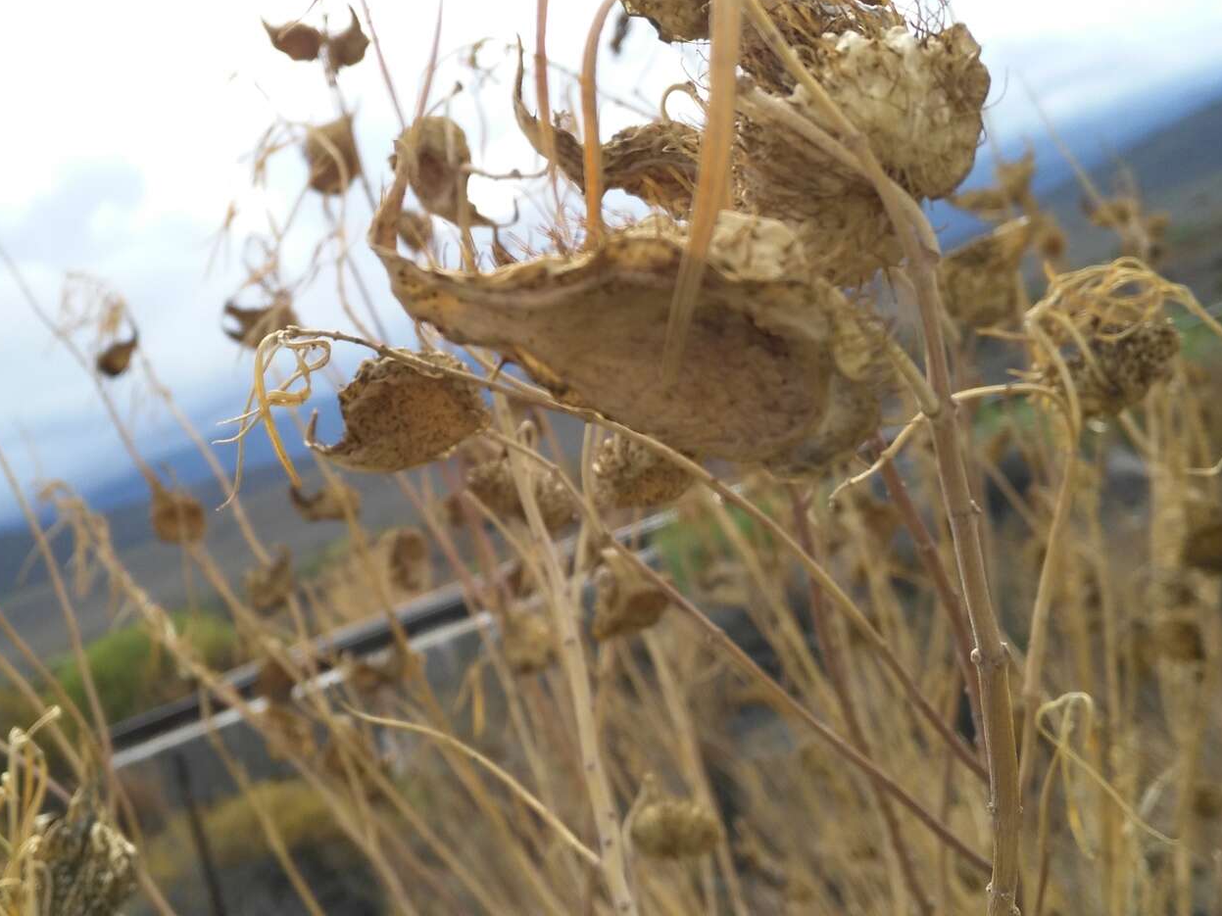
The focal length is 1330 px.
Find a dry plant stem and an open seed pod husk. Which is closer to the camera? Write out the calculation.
Dry plant stem: at (950, 479), depth: about 15.8 cm
Open seed pod husk: at (727, 340), depth: about 13.7 cm
Depths: 13.7 < 15.8
Closer to the camera: open seed pod husk
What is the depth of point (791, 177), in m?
0.159
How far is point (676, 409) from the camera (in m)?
0.140
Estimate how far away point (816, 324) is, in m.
0.132
